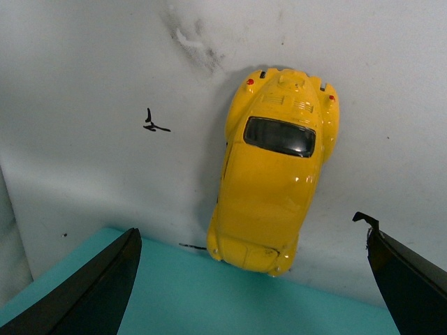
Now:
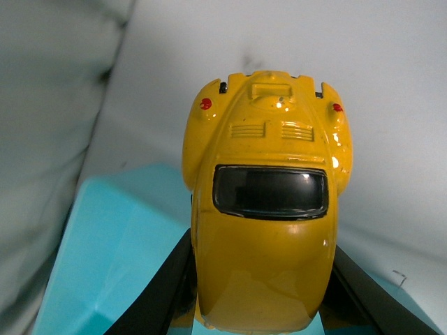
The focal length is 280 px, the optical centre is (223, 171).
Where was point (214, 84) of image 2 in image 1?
moved
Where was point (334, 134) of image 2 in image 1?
moved
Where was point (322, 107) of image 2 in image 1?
moved
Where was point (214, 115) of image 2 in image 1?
moved
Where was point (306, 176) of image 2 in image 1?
moved
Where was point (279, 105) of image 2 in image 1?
moved
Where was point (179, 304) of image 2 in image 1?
on the gripper
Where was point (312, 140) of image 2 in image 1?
moved
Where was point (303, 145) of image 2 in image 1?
moved
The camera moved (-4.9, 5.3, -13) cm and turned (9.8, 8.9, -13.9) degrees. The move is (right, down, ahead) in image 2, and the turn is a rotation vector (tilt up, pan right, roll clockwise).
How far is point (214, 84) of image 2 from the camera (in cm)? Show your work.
Match in image 1: it moved, so can't triangulate
Estimated depth ≈ 7.3 cm
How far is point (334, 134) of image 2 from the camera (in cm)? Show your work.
Match in image 1: it moved, so can't triangulate
Estimated depth ≈ 7.1 cm
